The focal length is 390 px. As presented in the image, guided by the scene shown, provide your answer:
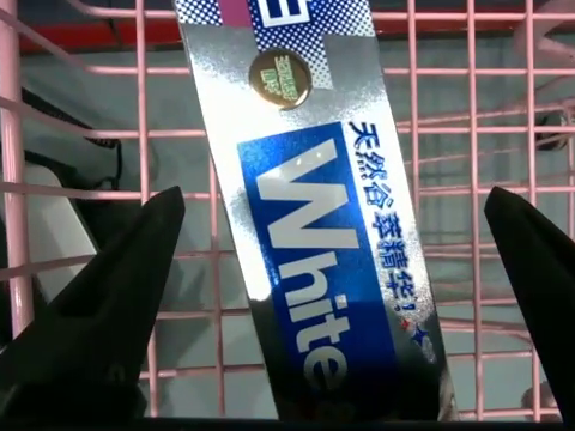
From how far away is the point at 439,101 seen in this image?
0.747 metres

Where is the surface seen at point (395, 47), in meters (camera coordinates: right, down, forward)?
(0.209, -0.326, 0.756)

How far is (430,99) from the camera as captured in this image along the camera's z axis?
2.454 feet

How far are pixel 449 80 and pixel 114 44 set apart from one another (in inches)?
25.47

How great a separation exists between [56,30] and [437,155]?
2.410 ft

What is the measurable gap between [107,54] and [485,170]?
0.773 meters

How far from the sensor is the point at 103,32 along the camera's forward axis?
0.726 m

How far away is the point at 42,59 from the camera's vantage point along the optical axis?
2.624 ft

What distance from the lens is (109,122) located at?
79.5 cm

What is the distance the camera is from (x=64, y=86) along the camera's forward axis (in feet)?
2.611

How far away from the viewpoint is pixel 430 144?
75.7cm

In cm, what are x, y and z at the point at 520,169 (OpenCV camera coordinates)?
(46.3, -9.2, 76.9)

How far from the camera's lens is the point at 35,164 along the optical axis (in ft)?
1.862

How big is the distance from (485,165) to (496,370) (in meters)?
0.396

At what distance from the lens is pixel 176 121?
30.75 inches

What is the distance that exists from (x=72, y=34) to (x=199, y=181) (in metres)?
0.345

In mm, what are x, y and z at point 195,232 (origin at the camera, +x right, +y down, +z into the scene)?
(-186, 36, 801)
